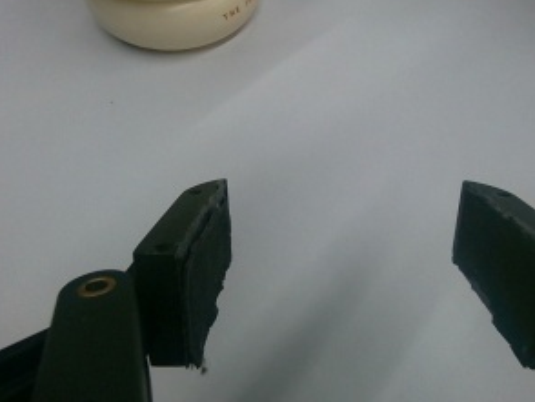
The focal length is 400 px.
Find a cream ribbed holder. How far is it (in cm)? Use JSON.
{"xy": [166, 6], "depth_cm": 20.6}
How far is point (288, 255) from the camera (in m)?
0.174
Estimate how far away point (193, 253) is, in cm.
7.5
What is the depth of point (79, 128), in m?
0.203
